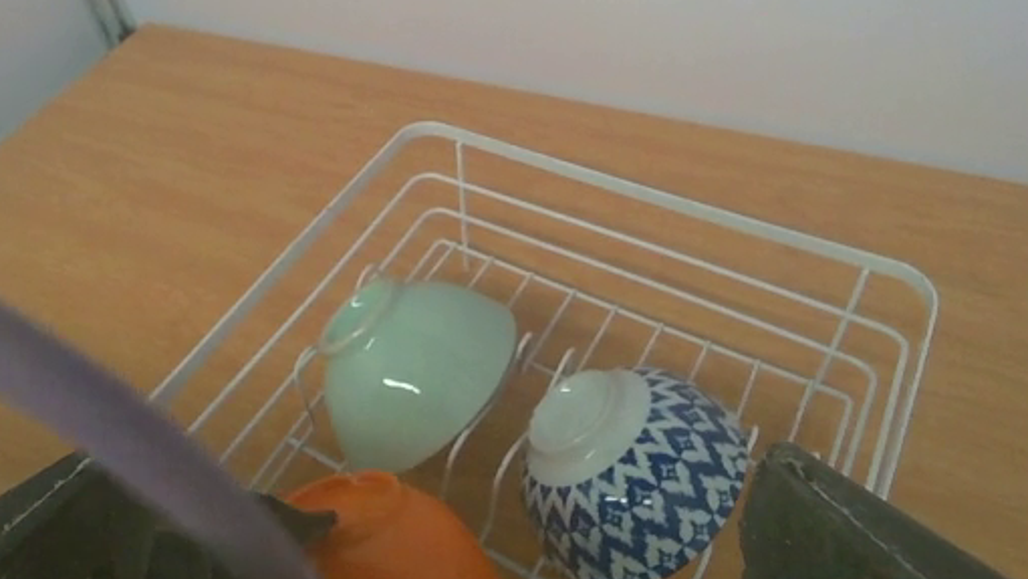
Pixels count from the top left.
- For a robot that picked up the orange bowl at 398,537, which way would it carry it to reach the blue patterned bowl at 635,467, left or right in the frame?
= right
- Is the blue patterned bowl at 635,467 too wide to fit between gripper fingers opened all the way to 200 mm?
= No
